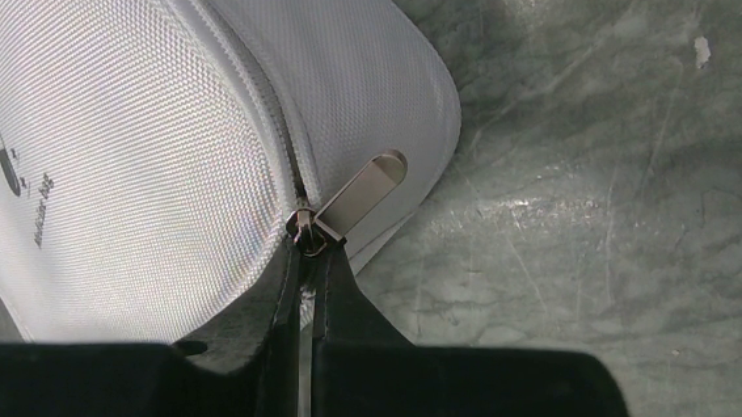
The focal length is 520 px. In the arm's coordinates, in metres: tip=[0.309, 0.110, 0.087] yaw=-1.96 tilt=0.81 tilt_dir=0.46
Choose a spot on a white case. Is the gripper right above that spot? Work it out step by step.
White case: pixel (146, 55)
Spot straight below the gripper: (374, 217)
Gap right in the picture: about -0.037 m
Gap up in the picture: about 0.055 m
Picture right, in the arm's axes = (cos(yaw), sin(yaw)) = (cos(-1.96), sin(-1.96)) = (-0.379, -0.925)
Picture up, in the arm's axes = (-sin(yaw), cos(yaw)) = (0.925, -0.379)
Move = gap right * picture right + gap up * picture up = -0.037 * (-0.379, -0.925) + 0.055 * (0.925, -0.379) = (0.065, 0.013) m
New position = tip + move = (0.309, 0.110) + (0.065, 0.013) = (0.374, 0.123) m
Distance to move = sqrt(0.065^2 + 0.013^2) = 0.066 m
Lined up (within 0.02 m)? 0.066 >= 0.02, so no
